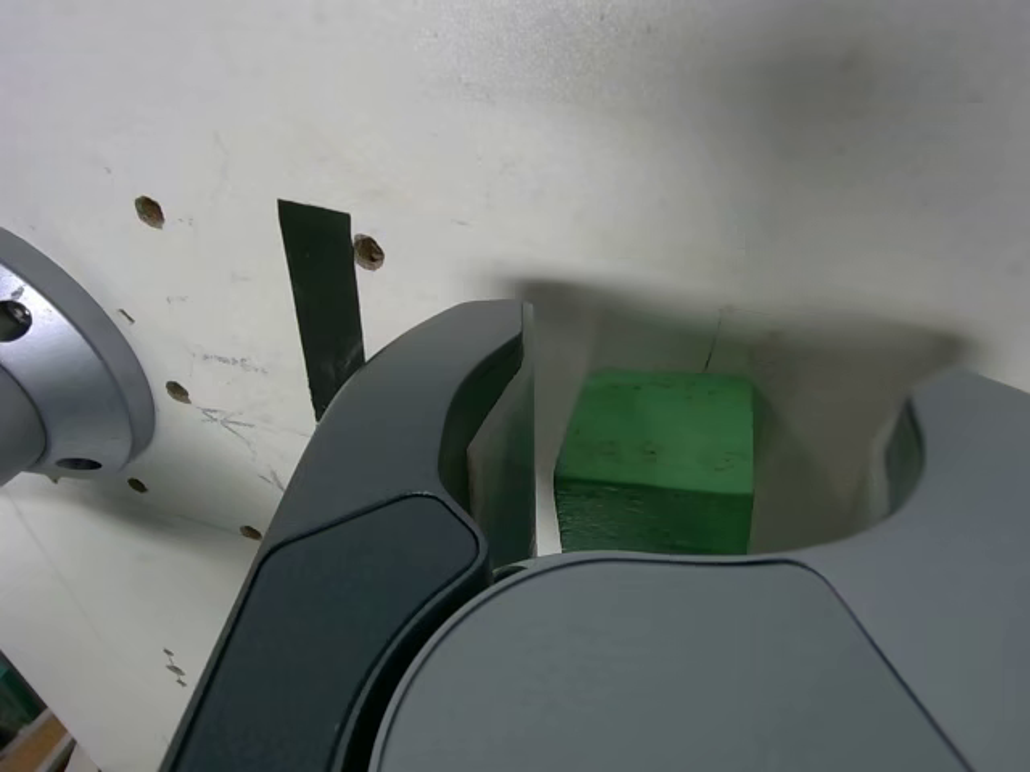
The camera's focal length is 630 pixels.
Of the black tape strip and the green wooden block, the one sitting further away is the black tape strip.
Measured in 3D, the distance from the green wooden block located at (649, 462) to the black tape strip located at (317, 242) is 4 inches.
